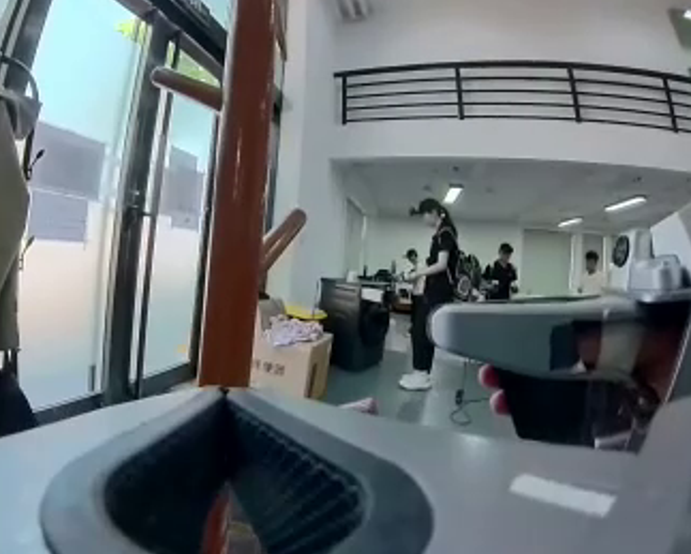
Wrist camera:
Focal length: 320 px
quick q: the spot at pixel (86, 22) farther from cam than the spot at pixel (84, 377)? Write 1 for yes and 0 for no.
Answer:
0
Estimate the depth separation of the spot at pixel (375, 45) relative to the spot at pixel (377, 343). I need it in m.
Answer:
0.57 meters
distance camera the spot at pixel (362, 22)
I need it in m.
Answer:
3.87 meters
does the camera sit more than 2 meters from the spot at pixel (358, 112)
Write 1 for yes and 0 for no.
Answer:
1
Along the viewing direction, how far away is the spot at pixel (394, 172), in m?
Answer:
5.02 meters
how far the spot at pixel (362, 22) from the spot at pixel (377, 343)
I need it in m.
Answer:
4.16 meters
